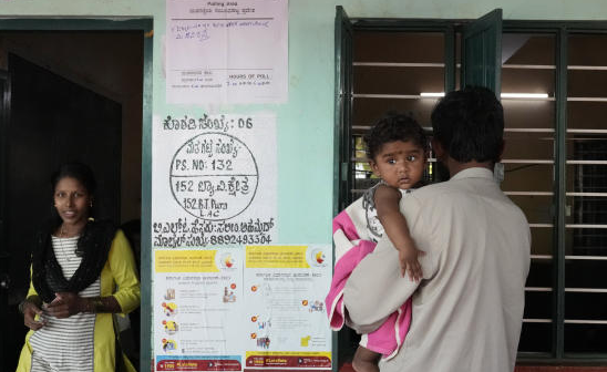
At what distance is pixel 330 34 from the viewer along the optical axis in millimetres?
3165

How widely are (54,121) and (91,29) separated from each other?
2000 millimetres

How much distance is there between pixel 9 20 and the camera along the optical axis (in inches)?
132

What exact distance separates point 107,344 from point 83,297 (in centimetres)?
25

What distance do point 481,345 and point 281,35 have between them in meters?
1.73

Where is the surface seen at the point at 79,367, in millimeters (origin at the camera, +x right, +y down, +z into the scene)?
(-1010, 820, 3349)

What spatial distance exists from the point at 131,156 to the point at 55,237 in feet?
8.78

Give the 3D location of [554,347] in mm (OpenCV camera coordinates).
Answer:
(1075, 689, 3055)

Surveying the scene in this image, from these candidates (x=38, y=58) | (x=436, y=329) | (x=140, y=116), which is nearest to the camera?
(x=436, y=329)

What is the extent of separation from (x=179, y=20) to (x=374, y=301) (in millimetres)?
1748

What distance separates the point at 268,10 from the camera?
3.19m

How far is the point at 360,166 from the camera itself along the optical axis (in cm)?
324

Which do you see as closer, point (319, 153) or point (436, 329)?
point (436, 329)

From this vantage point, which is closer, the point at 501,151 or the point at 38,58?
the point at 501,151

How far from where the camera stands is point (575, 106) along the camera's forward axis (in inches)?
275

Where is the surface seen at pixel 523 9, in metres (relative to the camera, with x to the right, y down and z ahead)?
(0.93, -0.75, 3.13)

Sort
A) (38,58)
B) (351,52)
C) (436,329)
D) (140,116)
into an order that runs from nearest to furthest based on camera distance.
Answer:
(436,329) < (351,52) < (38,58) < (140,116)

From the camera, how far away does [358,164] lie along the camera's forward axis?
3238mm

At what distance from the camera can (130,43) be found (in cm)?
598

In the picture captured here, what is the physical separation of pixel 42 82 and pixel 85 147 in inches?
24.8

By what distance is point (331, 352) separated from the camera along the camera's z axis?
307cm

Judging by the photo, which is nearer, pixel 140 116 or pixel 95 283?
pixel 95 283

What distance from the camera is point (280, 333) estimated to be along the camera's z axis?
311cm
